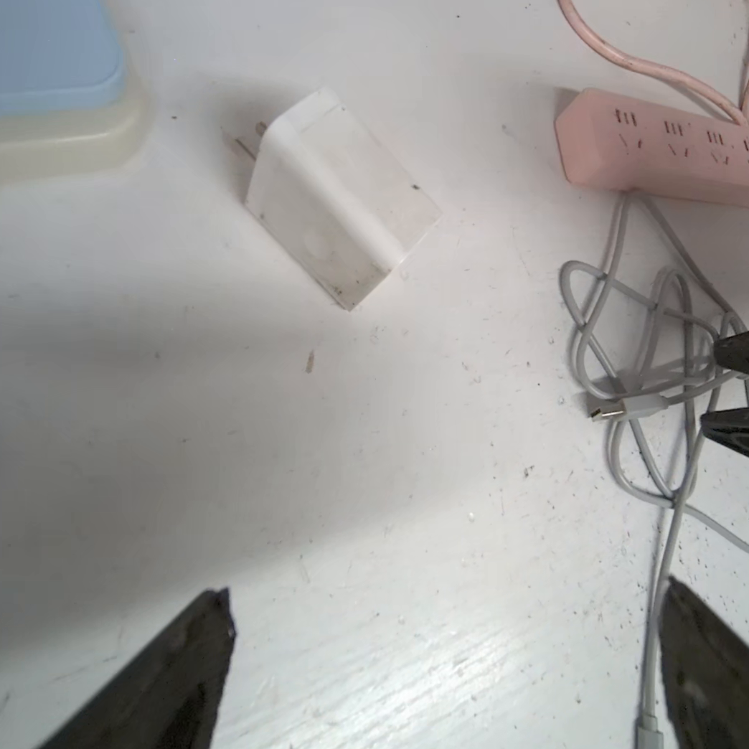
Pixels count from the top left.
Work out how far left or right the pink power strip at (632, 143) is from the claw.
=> 0.111 meters right
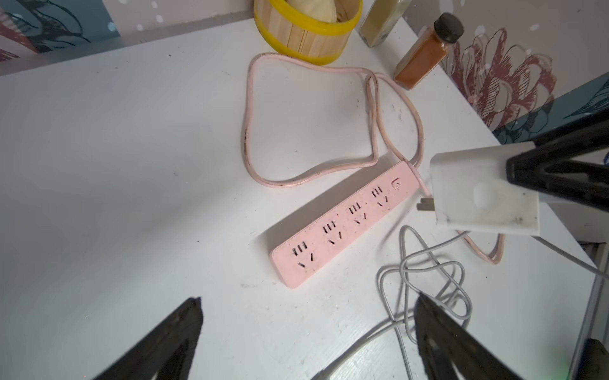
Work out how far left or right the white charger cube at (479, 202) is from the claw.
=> 0.120 meters right
